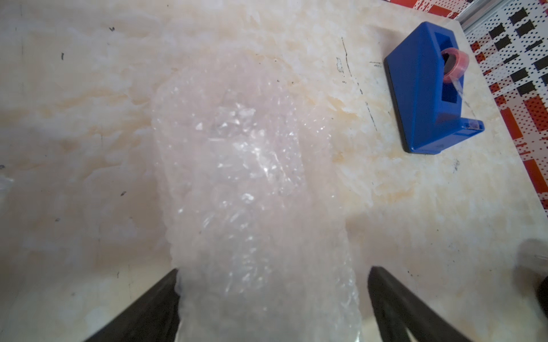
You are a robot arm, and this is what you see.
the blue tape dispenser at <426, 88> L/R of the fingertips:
right
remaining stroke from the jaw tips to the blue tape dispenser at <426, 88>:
20 centimetres
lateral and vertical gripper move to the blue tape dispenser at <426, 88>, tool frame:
right by 19 centimetres, up by 6 centimetres
